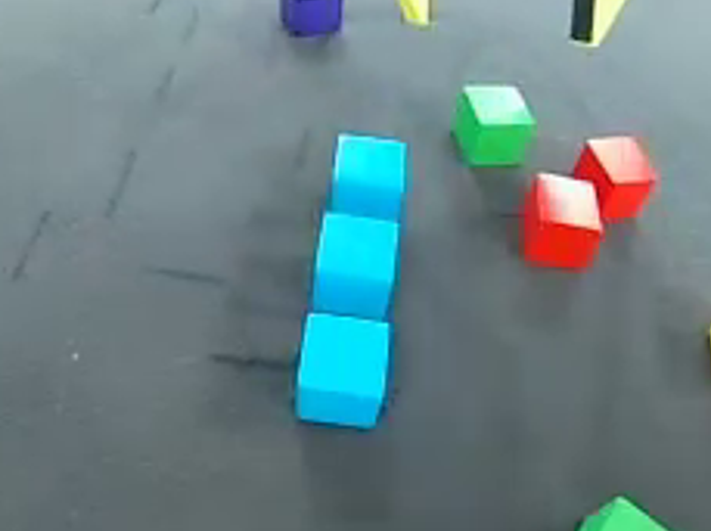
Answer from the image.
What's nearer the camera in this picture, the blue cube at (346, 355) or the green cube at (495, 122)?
blue cube

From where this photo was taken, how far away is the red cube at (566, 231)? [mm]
262

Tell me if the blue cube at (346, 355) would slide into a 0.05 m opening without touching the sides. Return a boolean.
True

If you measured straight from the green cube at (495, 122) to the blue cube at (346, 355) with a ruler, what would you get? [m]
0.150

